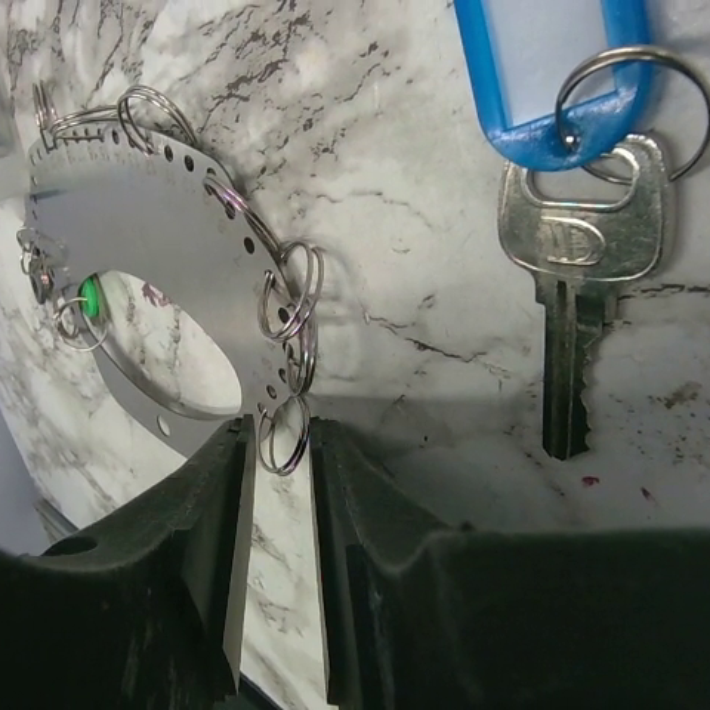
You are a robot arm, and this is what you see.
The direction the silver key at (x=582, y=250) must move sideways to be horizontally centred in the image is left.
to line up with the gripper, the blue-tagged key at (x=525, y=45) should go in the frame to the left.
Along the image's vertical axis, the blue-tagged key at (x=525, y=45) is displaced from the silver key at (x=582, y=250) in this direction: up.
